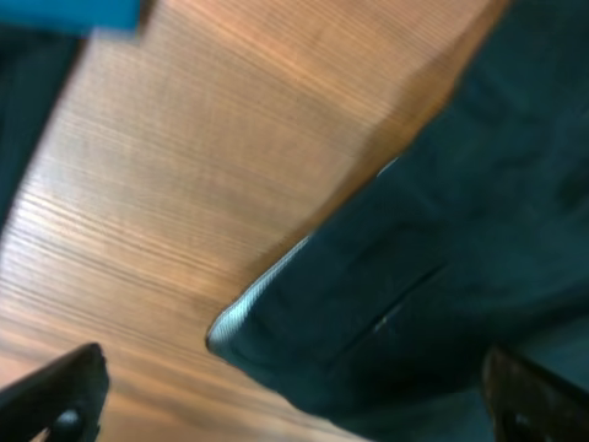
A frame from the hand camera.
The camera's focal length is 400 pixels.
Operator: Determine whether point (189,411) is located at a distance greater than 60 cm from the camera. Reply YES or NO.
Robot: NO
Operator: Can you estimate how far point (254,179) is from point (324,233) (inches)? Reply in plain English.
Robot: The distance separating point (324,233) and point (254,179) is roughly 2.3 in.
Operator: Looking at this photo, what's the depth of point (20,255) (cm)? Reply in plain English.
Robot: Along the camera's viewing axis, point (20,255) is 23.6 cm out.
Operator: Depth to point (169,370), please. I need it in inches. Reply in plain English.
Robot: Point (169,370) appears at a camera distance of 11.5 in.
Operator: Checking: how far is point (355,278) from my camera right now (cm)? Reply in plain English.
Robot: The z-distance from the camera to point (355,278) is 27.6 cm.
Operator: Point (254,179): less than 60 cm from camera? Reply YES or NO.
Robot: YES
